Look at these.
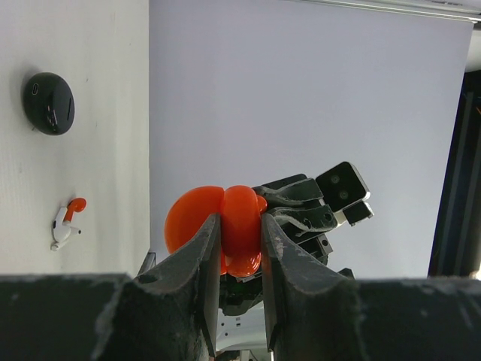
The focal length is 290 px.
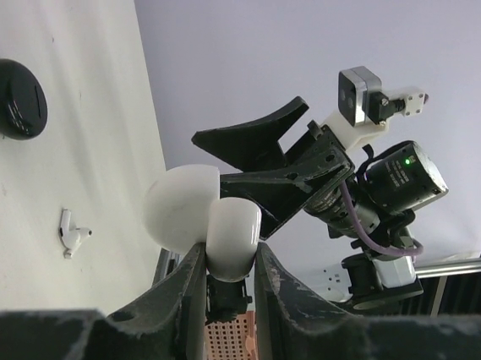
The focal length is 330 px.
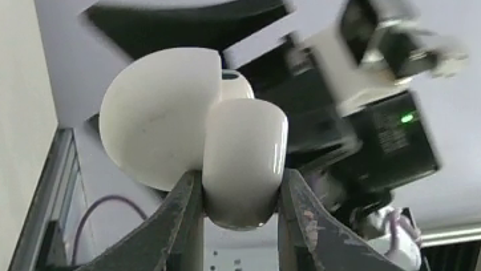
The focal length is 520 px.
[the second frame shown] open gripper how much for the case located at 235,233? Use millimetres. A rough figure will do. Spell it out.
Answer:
twenty millimetres
